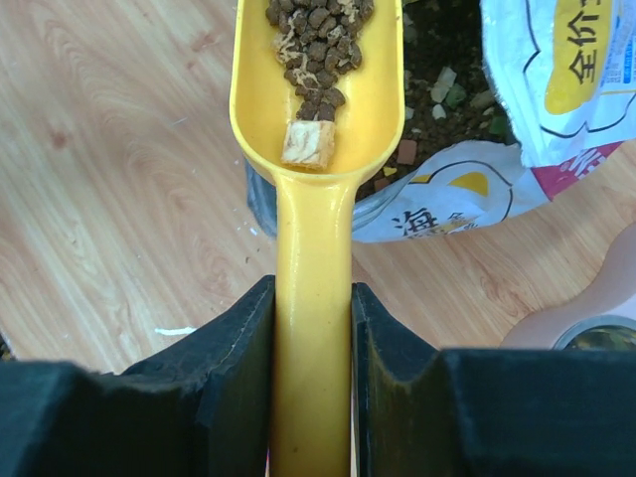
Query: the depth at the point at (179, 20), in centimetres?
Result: approx. 44.2 centimetres
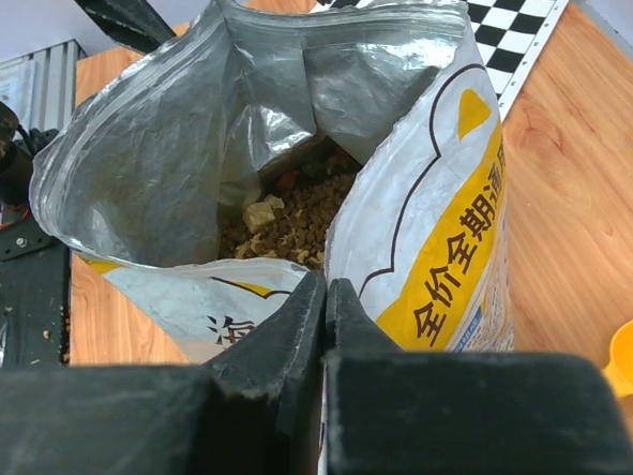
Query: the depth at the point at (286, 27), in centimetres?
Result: approx. 22.1 centimetres
